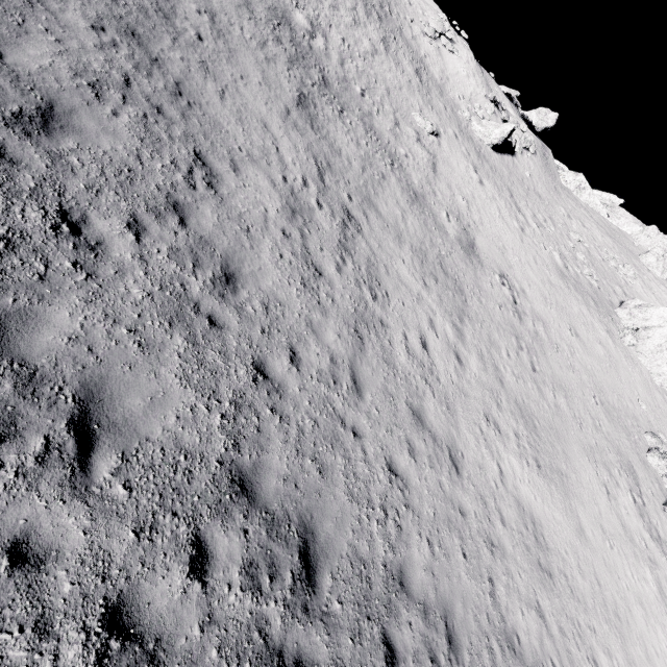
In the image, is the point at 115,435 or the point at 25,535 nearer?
the point at 25,535

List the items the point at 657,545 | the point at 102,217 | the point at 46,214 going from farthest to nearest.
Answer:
the point at 657,545 → the point at 102,217 → the point at 46,214

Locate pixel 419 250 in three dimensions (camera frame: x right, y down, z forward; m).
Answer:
(3.86, -3.72, 14.98)

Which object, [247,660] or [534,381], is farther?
[534,381]

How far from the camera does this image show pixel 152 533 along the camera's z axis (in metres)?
4.46

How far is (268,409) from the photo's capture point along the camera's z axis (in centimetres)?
660

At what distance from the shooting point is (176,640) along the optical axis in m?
4.14

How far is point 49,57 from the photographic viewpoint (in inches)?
264

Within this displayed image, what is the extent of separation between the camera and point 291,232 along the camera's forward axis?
32.3ft

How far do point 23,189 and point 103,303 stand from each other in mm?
2183

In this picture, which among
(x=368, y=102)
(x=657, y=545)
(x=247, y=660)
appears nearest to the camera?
(x=247, y=660)

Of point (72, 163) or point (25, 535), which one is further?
point (72, 163)

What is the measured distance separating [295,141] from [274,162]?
2.25 metres

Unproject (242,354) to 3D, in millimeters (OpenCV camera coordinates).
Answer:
(-1845, 432, 6746)

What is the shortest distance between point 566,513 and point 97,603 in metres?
14.5

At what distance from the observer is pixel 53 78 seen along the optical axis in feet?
21.5

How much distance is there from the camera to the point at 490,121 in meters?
30.5

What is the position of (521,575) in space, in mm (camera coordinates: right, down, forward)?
(5376, 6925, 9531)

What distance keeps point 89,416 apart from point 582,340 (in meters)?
24.2

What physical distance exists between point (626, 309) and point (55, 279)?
110 feet

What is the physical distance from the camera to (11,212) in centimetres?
502

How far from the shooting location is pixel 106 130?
6895 millimetres

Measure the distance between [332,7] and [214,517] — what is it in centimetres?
2726
